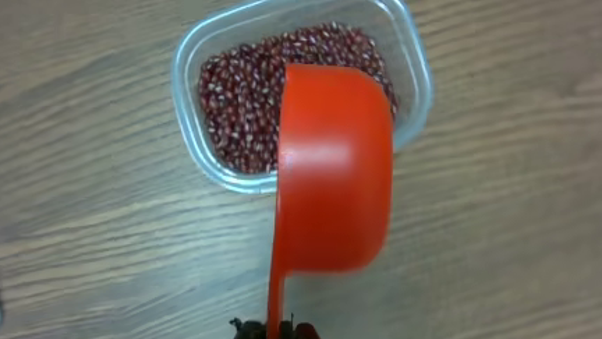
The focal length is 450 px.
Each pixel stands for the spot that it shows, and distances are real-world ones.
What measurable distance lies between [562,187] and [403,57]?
7.06 inches

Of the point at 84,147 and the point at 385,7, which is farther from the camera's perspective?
the point at 84,147

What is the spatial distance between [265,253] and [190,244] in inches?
2.28

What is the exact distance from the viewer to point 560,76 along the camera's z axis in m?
0.37

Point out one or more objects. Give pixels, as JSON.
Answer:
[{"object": "orange-red scoop", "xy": [332, 175]}]

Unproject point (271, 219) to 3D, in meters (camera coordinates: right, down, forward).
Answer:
(-0.023, 0.039, 0.349)

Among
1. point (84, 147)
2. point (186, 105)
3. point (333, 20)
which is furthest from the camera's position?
point (84, 147)

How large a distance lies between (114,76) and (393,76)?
21.3 cm

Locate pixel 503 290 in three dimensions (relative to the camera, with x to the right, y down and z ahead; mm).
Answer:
(159, 95, 355)

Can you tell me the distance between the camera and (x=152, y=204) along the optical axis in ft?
1.13

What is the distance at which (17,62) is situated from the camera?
0.35 metres

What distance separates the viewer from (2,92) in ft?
1.13

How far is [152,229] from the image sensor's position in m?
0.34

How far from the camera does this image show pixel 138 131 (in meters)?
0.35

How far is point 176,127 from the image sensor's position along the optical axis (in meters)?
0.35

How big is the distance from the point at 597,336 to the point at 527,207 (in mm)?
115

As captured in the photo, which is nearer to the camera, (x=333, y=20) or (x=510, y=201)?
(x=333, y=20)

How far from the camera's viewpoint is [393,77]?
12.65 inches
